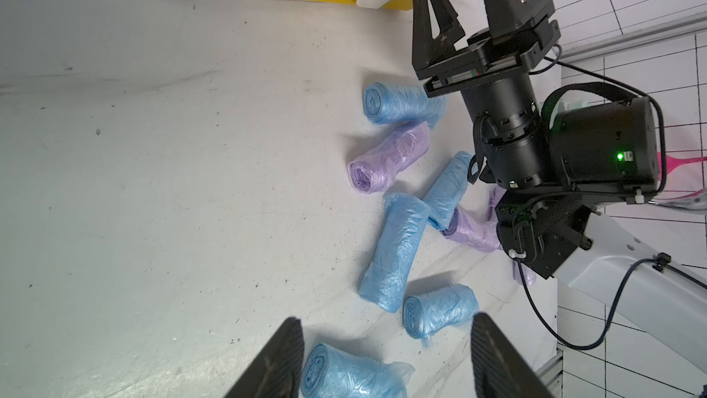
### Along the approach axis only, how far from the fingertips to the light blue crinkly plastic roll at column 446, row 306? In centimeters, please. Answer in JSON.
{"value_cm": 17.3}

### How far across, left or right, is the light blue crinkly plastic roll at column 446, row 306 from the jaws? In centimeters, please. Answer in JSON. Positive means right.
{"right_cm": 7.9}

